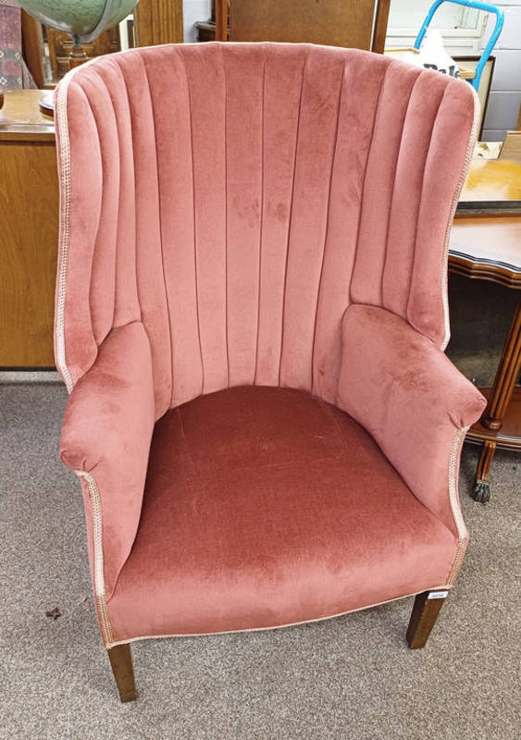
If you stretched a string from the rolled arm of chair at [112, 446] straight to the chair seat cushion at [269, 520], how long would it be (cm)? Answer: Looks like 29.6 cm.
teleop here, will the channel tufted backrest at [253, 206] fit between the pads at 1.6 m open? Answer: Yes
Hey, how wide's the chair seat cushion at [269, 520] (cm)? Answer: 49.5 cm wide.
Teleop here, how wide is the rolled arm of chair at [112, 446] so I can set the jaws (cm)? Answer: Looks like 13.8 cm.
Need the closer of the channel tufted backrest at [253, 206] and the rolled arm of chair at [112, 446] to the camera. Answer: The rolled arm of chair is nearer the lens.
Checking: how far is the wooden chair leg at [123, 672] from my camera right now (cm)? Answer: Approximately 167.1 cm.
